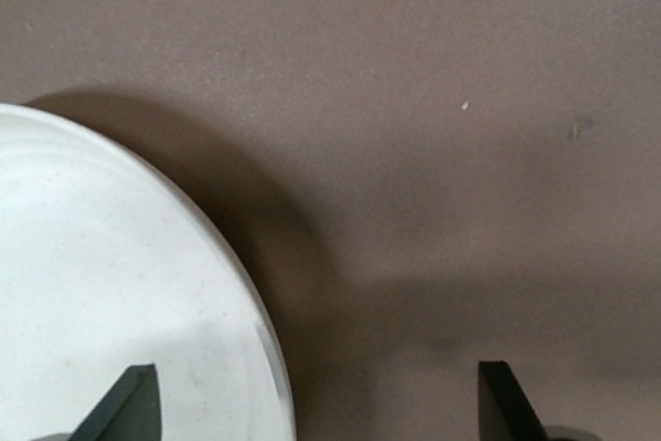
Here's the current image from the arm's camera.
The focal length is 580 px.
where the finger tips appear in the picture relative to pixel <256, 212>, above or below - Below
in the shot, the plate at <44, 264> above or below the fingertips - Above
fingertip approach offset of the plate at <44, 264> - 4 centimeters
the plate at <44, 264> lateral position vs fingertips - Left by 10 centimeters
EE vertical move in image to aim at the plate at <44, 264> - Up
